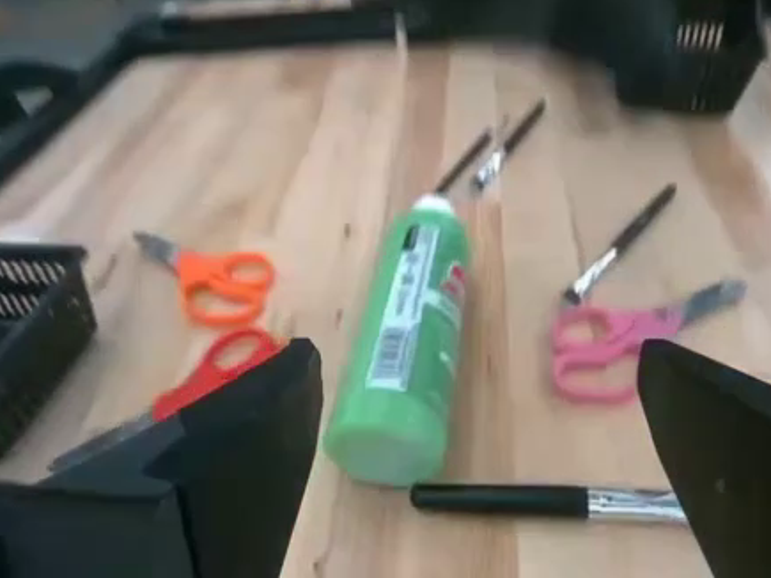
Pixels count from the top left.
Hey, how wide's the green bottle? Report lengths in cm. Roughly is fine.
Around 4 cm across.
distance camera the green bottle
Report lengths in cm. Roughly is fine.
The camera is 21 cm from the green bottle.
